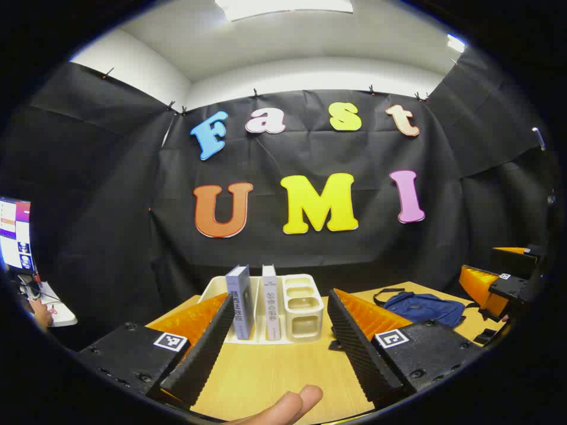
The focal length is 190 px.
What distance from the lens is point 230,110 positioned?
958mm

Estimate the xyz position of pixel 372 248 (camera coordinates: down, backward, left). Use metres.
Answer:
(0.182, -0.747, -0.397)

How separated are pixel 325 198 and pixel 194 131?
2.897 feet

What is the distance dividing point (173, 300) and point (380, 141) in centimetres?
144.5

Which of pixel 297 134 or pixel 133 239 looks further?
pixel 297 134

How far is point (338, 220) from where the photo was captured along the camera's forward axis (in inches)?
31.88

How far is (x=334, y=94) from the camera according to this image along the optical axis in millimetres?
900

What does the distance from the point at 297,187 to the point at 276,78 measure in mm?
1045

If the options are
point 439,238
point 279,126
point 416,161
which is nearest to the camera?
point 439,238

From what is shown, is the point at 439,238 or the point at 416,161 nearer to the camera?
the point at 439,238

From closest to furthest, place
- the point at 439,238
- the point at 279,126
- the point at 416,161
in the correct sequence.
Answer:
the point at 439,238
the point at 416,161
the point at 279,126

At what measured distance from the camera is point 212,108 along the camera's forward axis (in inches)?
38.37

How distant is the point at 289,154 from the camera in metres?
0.87

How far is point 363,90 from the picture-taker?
89.6cm

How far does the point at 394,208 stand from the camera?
2.465 ft

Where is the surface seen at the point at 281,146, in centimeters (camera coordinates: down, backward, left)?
(-37.9, -88.3, 1.0)

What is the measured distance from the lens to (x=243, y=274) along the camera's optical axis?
0.45 meters

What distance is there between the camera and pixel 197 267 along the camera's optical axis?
790 mm

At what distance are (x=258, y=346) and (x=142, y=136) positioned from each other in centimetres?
121.0

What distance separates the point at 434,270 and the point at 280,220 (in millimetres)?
773

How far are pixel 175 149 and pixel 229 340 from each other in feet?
3.56

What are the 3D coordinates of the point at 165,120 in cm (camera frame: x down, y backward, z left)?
(-68.4, -89.4, 76.7)
